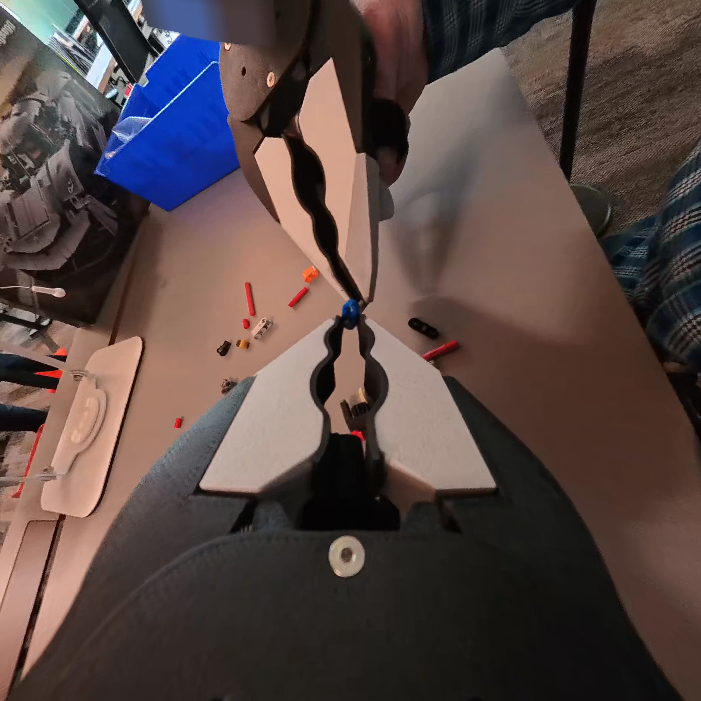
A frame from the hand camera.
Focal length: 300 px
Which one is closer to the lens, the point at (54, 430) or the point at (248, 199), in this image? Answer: the point at (248, 199)
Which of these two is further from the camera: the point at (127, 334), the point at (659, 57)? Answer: the point at (659, 57)
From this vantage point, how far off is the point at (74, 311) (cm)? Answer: 50.6 cm
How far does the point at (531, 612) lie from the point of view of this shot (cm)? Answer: 4.3 cm
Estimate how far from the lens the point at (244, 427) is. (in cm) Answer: 7.7 cm
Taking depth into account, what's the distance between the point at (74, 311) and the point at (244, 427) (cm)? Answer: 62.3 cm
